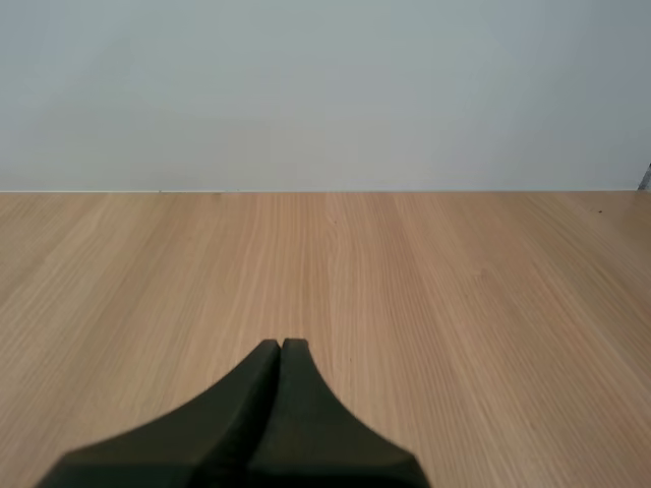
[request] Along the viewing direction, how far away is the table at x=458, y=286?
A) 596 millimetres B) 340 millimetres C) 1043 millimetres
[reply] B
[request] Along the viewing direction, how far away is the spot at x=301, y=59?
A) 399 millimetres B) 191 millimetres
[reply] A
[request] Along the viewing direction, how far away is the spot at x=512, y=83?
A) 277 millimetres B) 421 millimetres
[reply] B
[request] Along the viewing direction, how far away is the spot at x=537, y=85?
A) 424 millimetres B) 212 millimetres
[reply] A
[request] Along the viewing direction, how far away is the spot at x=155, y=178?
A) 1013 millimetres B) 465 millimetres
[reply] B
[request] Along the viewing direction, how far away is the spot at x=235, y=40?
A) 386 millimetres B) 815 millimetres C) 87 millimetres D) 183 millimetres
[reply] A
